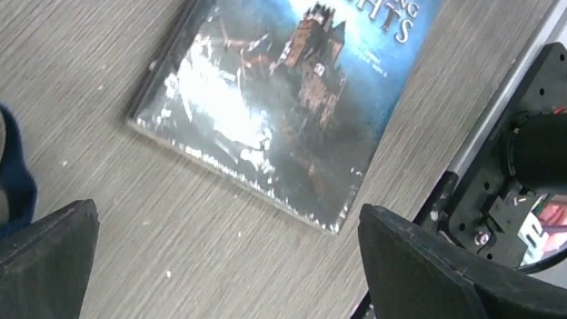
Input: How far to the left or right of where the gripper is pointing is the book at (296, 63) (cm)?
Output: 4 centimetres to the right, more or less.
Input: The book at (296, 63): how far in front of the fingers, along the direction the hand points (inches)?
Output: The book at (296, 63): 6 inches.
